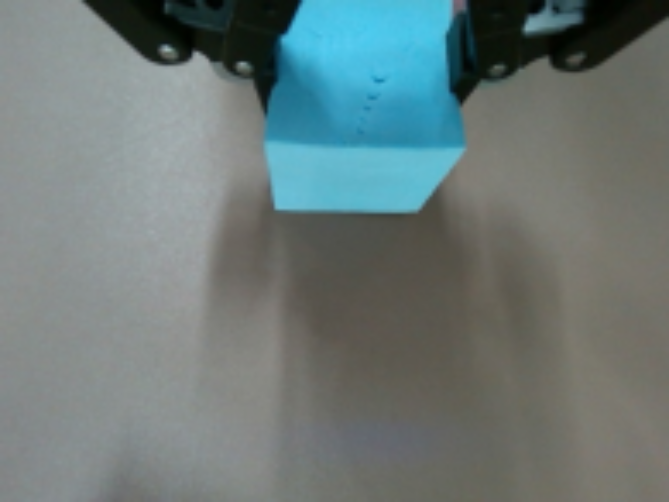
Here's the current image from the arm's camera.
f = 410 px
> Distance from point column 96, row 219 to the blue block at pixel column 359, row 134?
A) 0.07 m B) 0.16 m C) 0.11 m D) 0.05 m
C)
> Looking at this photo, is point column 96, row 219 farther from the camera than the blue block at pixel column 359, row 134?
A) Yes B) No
A)
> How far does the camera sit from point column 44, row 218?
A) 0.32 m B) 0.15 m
B)
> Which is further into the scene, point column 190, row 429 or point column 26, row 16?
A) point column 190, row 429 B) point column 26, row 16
B)
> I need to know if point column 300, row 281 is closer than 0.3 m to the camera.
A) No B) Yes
B)
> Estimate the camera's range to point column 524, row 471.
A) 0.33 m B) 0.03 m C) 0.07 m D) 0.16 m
D)
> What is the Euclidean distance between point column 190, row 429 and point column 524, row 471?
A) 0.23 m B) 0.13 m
B)
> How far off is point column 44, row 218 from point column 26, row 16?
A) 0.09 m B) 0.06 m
A)
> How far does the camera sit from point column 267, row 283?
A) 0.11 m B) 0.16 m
B)
